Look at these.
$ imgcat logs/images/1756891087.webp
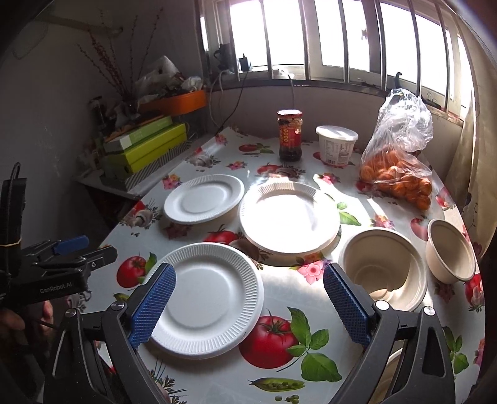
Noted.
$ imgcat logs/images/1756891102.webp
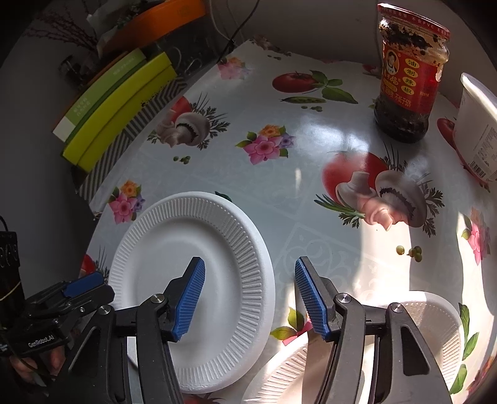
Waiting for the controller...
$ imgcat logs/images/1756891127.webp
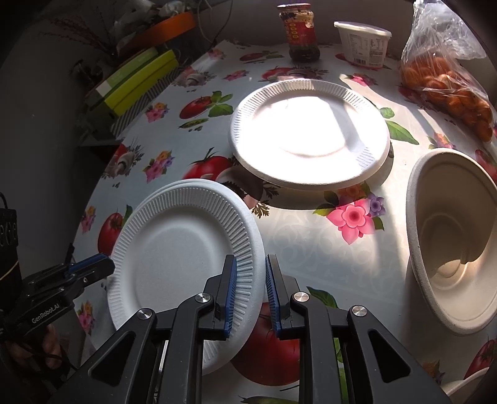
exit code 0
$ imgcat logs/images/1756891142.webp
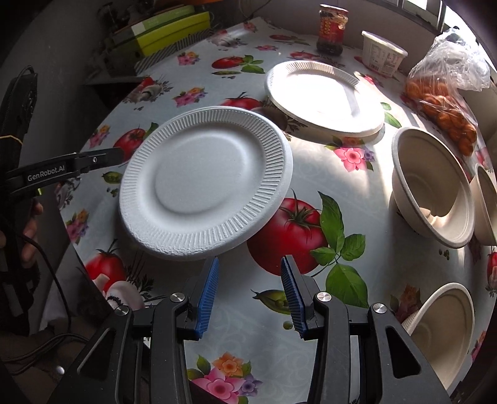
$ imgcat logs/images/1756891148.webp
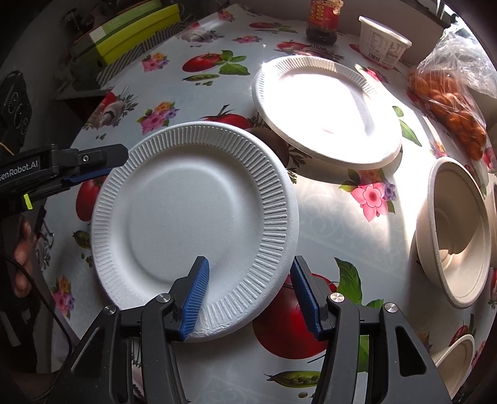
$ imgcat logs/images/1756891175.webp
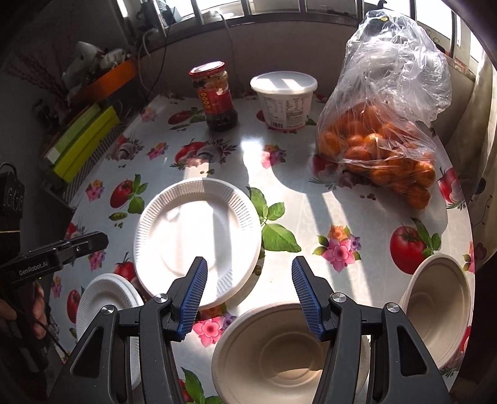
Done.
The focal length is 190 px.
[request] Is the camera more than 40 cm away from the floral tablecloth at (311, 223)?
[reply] nope
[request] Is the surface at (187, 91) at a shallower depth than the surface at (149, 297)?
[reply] nope
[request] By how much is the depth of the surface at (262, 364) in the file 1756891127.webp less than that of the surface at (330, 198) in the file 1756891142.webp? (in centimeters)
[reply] 5.9
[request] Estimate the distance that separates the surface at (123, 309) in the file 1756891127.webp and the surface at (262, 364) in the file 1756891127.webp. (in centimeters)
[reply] 14.3
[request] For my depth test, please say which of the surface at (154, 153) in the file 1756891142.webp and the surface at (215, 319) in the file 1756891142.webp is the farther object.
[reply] surface at (154, 153) in the file 1756891142.webp
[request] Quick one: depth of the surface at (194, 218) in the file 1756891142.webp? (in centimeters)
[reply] 16.1
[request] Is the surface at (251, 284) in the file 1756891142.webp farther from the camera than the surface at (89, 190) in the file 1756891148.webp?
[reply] nope
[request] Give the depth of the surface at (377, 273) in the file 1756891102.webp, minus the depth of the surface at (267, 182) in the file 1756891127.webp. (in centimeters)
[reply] -5.5
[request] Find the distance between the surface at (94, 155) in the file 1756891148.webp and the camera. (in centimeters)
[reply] 10.2
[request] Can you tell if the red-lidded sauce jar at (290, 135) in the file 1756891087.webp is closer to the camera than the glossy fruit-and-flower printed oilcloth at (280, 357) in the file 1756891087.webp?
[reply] nope
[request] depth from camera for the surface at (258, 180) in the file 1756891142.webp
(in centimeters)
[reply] 16.6
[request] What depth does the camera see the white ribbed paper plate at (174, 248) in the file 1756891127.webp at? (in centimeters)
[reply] 16.4
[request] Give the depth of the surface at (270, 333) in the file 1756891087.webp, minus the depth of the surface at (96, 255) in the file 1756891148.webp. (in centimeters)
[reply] 6.5
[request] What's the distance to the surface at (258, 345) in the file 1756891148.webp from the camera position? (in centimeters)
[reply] 11.3
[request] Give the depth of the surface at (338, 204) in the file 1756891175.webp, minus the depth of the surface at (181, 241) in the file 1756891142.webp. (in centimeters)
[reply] 9.0
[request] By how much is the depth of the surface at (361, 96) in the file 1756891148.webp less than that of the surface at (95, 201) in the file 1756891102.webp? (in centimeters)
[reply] 9.3
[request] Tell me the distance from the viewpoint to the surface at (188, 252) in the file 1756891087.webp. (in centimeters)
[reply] 28.5
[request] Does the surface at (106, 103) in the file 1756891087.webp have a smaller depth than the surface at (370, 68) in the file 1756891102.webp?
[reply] nope
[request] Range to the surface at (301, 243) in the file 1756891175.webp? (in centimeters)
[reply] 21.6
